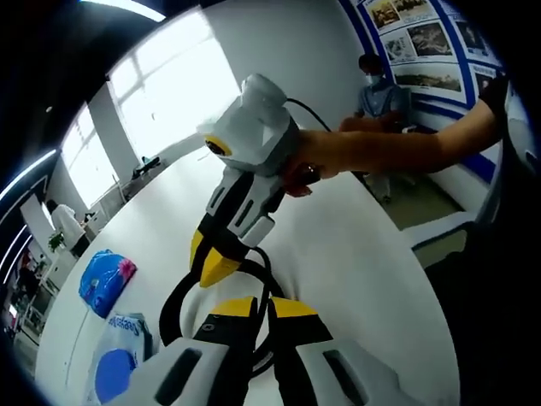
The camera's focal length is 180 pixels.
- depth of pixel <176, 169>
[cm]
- ~108.3 centimeters
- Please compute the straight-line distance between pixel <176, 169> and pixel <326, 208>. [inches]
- ~44.2 inches
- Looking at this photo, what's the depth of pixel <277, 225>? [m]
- ~0.246 meters
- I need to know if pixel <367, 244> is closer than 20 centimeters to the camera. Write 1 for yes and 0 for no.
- 1
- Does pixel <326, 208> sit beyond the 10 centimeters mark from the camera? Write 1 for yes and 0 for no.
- 1
